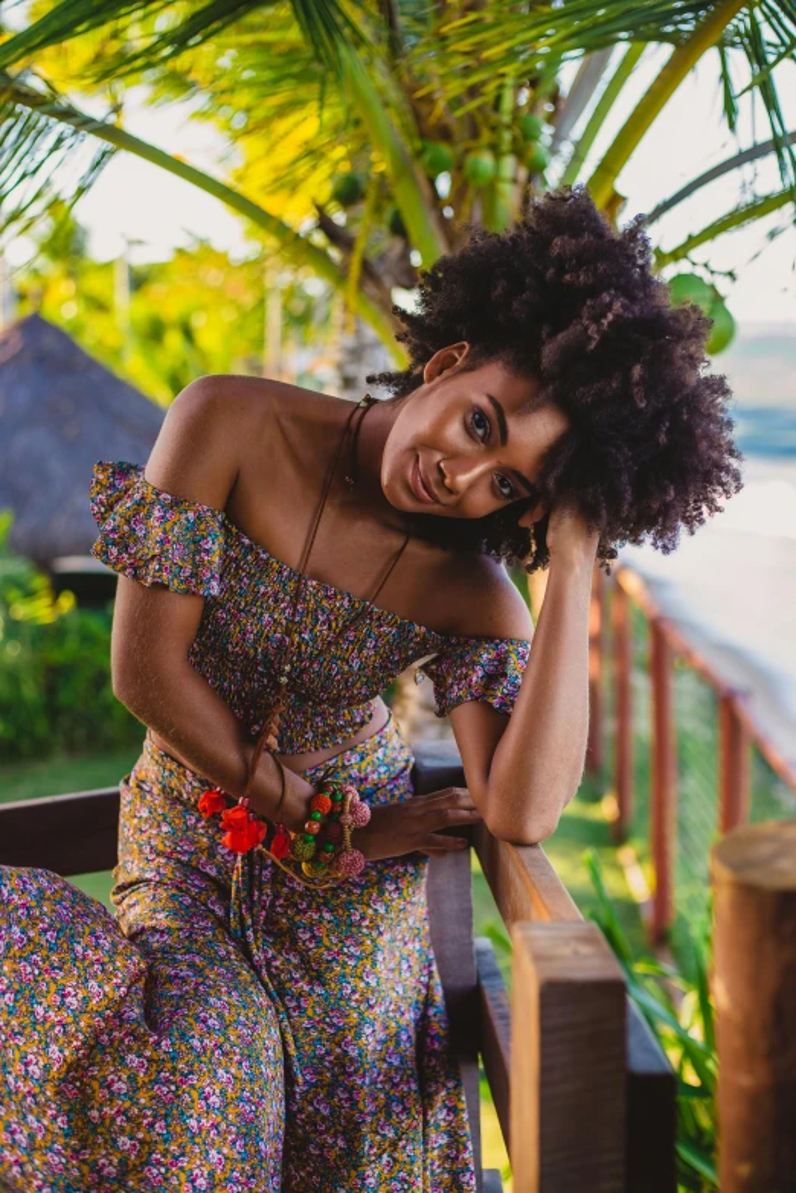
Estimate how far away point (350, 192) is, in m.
2.656
